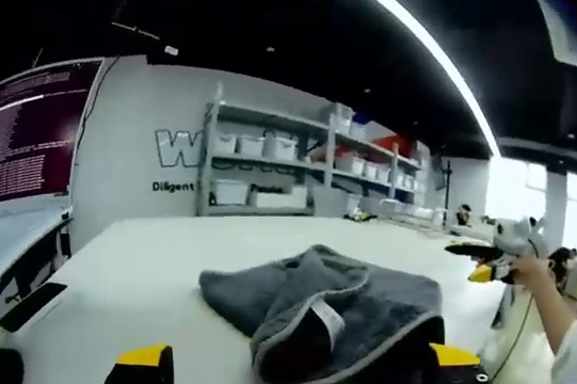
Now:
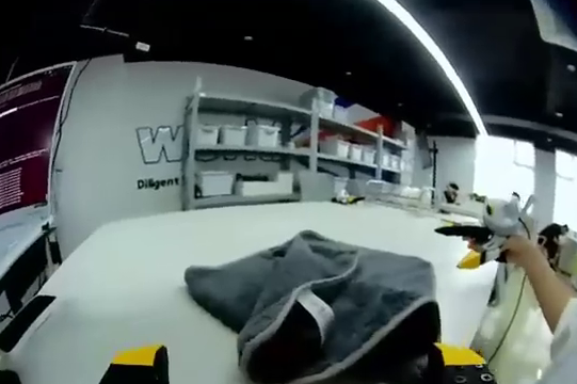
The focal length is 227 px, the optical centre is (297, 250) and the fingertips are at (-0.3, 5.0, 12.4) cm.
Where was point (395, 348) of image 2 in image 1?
[399, 358]
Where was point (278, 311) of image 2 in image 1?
[292, 315]
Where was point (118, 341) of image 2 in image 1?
[128, 335]
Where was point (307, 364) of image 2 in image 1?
[316, 369]
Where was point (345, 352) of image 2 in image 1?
[352, 360]
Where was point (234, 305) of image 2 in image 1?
[246, 311]
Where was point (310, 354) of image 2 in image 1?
[319, 360]
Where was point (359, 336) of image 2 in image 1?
[367, 346]
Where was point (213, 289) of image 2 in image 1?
[227, 294]
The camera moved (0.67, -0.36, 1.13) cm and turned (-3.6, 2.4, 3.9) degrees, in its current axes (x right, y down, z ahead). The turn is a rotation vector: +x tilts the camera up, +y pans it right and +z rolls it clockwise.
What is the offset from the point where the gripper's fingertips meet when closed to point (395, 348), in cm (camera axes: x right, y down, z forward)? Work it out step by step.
Match in image 1: (399, 358)
Lens distortion: too large to triangulate
Depth ~ 18.7 cm
Right of the camera ~ 9.3 cm
Down from the camera ~ 9.3 cm
Offset = (right, down, depth) - fingertips = (9.3, 9.3, 18.7) - (-0.3, 5.0, 12.4) = (9.6, 4.3, 6.3) cm
Would closing now pinch that exact spot? no
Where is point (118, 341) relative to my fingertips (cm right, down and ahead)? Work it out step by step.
Match in image 1: (128, 335)
Lens distortion: too large to triangulate
Depth ~ 17.3 cm
Right of the camera ~ -19.3 cm
Down from the camera ~ 9.9 cm
Offset = (right, down, depth) - fingertips = (-19.3, 9.9, 17.3) - (-0.3, 5.0, 12.4) = (-19.0, 4.9, 4.9) cm
Would closing now pinch that exact spot? no
